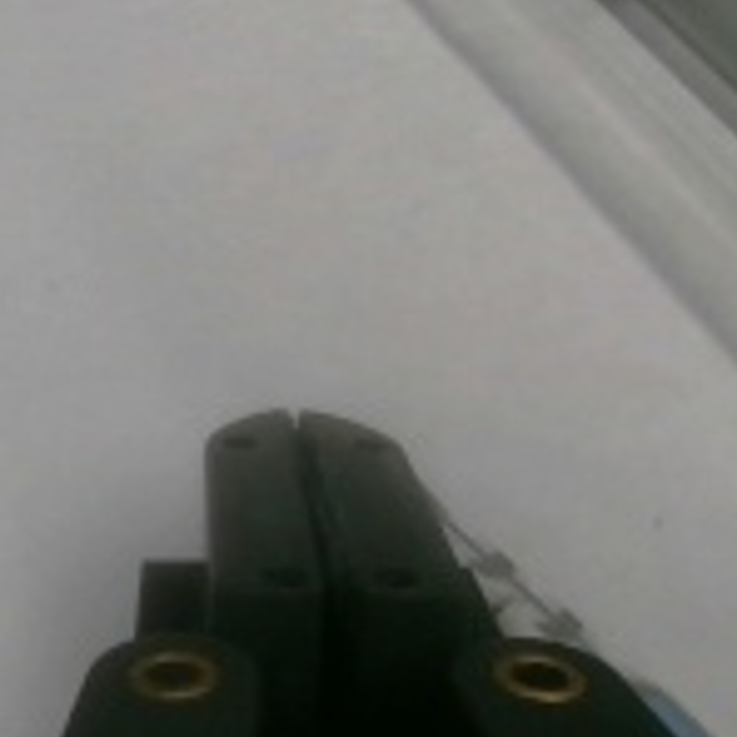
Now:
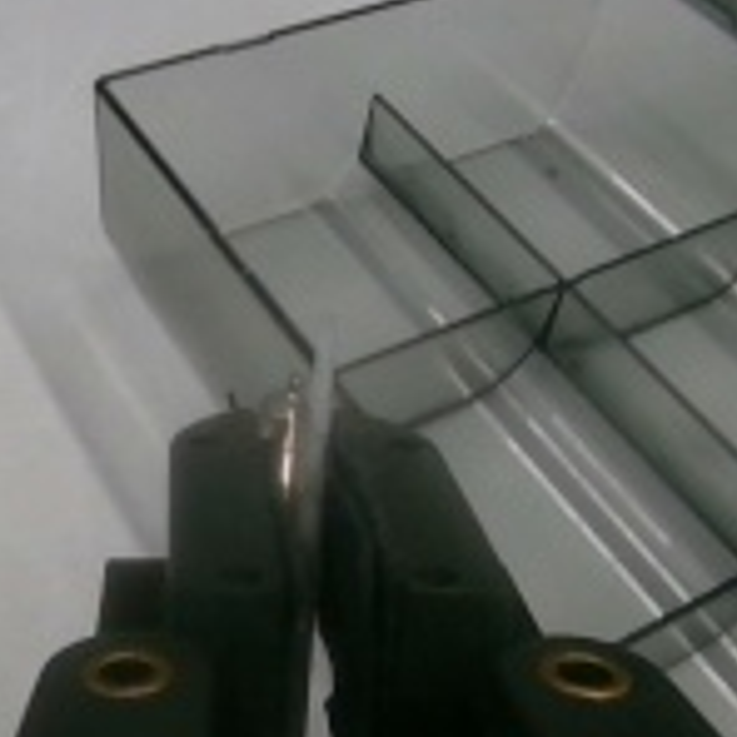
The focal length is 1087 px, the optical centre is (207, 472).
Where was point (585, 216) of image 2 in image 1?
out of view
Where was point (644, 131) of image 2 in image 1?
out of view
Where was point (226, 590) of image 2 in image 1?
on the gripper
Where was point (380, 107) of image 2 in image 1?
out of view
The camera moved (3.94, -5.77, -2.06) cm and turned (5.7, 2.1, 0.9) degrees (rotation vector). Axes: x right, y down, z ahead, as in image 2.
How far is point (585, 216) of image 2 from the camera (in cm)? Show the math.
Match in image 1: out of view, so can't triangulate
Depth by eye ≈ 23.6 cm
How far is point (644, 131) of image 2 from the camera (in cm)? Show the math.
Match in image 1: out of view, so can't triangulate
Depth by eye ≈ 25.4 cm
